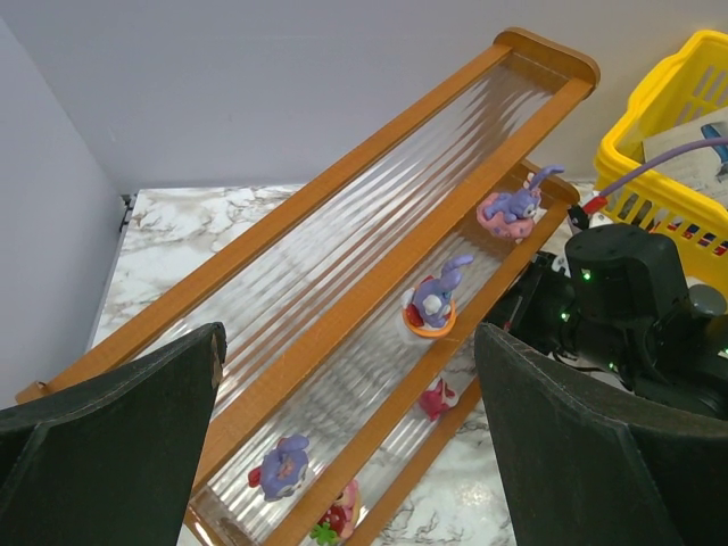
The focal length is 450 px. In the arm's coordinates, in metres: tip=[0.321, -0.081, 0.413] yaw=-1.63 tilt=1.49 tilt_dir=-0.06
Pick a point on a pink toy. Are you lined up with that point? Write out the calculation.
Pink toy: at (438, 398)
Going straight down, the gripper lands at: (347, 478)
Error right in the picture ~ 0.095 m
Error up in the picture ~ 0.097 m
Picture right, in the arm's axes = (cos(yaw), sin(yaw)) = (cos(-1.63), sin(-1.63)) = (-0.059, -0.998)
Picture up, in the arm's axes = (-sin(yaw), cos(yaw)) = (0.998, -0.059)
Move = error right * picture right + error up * picture up = 0.095 * (-0.059, -0.998) + 0.097 * (0.998, -0.059) = (0.091, -0.101) m
New position = tip + move = (0.321, -0.081) + (0.091, -0.101) = (0.412, -0.182) m
Distance to move = sqrt(0.091**2 + (-0.101)**2) = 0.136 m
Lined up (within 0.02 m)? 0.136 >= 0.02, so no
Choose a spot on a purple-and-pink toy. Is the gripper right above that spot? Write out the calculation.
Purple-and-pink toy: at (279, 477)
Going straight down, the gripper lands at: (347, 478)
Error right in the picture ~ -0.045 m
Error up in the picture ~ -0.010 m
Picture right, in the arm's axes = (cos(yaw), sin(yaw)) = (cos(-1.63), sin(-1.63)) = (-0.059, -0.998)
Picture up, in the arm's axes = (-sin(yaw), cos(yaw)) = (0.998, -0.059)
Move = error right * picture right + error up * picture up = -0.045 * (-0.059, -0.998) + (-0.010) * (0.998, -0.059) = (-0.007, 0.045) m
New position = tip + move = (0.321, -0.081) + (-0.007, 0.045) = (0.314, -0.036) m
Distance to move = sqrt((-0.007)**2 + 0.045**2) = 0.046 m
Lined up (within 0.02 m)? 0.046 >= 0.02, so no
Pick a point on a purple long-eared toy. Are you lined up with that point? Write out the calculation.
Purple long-eared toy: at (433, 295)
Going straight down, the gripper lands at: (347, 478)
Error right in the picture ~ 0.066 m
Error up in the picture ~ 0.121 m
Picture right, in the arm's axes = (cos(yaw), sin(yaw)) = (cos(-1.63), sin(-1.63)) = (-0.059, -0.998)
Picture up, in the arm's axes = (-sin(yaw), cos(yaw)) = (0.998, -0.059)
Move = error right * picture right + error up * picture up = 0.066 * (-0.059, -0.998) + 0.121 * (0.998, -0.059) = (0.117, -0.073) m
New position = tip + move = (0.321, -0.081) + (0.117, -0.073) = (0.438, -0.154) m
Distance to move = sqrt(0.117**2 + (-0.073)**2) = 0.138 m
Lined up (within 0.02 m)? 0.138 >= 0.02, so no
